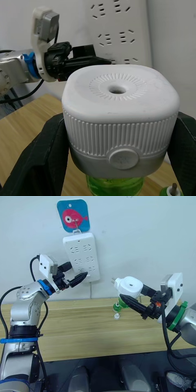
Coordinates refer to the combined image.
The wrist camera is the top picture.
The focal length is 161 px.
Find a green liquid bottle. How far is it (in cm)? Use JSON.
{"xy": [114, 185], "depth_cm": 8.8}
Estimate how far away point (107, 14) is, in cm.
22.6
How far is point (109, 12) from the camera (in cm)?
22.3
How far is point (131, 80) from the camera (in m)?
0.089
